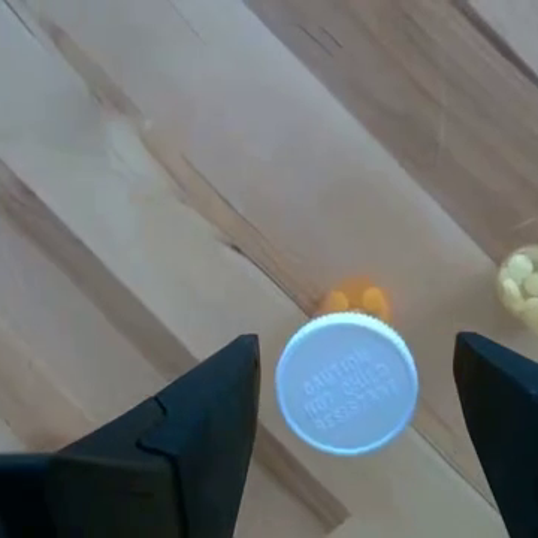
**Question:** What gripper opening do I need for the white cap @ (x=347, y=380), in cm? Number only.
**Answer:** 2.6

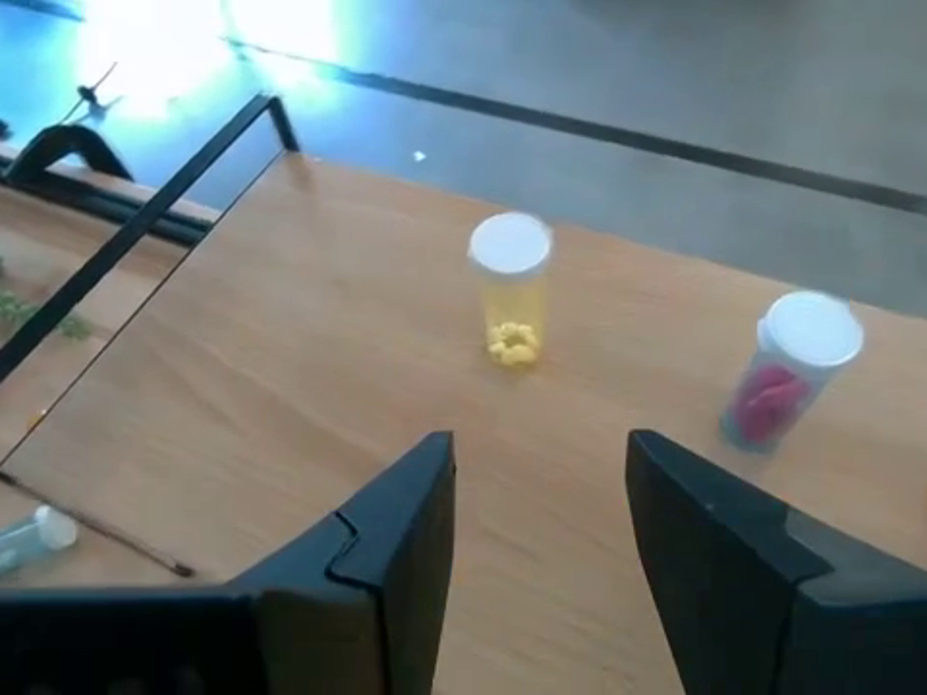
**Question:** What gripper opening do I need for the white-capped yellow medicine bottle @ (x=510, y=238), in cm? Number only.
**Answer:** 2.2

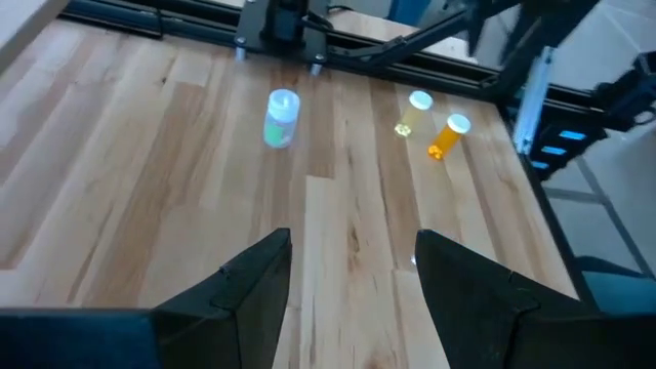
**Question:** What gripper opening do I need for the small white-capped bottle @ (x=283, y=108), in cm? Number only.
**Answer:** 3.3

